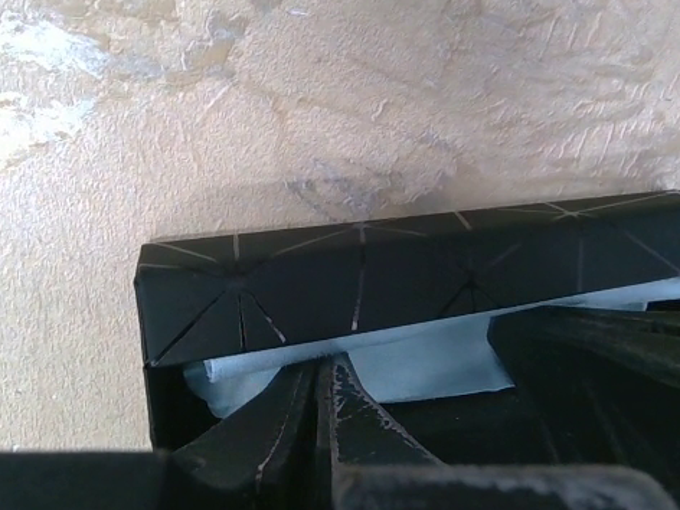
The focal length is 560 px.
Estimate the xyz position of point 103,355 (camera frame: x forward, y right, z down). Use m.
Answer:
(0.139, -0.059, 0.025)

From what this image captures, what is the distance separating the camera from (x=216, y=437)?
0.083m

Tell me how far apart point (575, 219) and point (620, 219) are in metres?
0.013

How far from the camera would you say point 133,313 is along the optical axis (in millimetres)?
138

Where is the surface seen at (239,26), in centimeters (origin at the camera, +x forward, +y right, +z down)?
(13.1, -2.3, -5.3)

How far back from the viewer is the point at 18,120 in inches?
4.82

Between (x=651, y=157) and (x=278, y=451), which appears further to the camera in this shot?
(x=651, y=157)

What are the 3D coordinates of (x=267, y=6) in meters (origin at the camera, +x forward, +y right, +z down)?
(0.131, -0.017, -0.058)

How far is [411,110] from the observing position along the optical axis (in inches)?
5.78

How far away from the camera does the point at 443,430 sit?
6.13 inches

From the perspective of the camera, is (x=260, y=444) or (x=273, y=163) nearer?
(x=260, y=444)

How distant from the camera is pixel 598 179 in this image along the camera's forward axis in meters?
0.168

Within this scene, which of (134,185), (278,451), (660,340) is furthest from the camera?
(134,185)

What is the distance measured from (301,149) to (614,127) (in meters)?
0.096

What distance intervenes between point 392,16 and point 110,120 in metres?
0.072

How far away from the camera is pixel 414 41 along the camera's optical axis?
0.143 m

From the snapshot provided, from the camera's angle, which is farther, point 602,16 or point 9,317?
point 602,16

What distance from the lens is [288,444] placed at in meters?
0.080

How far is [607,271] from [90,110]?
128 mm

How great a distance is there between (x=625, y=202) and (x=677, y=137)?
1.63 inches

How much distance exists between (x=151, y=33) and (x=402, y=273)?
3.04 inches

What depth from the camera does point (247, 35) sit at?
0.431ft

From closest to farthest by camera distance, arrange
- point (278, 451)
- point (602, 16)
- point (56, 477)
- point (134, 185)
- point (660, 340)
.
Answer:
point (56, 477)
point (278, 451)
point (660, 340)
point (134, 185)
point (602, 16)
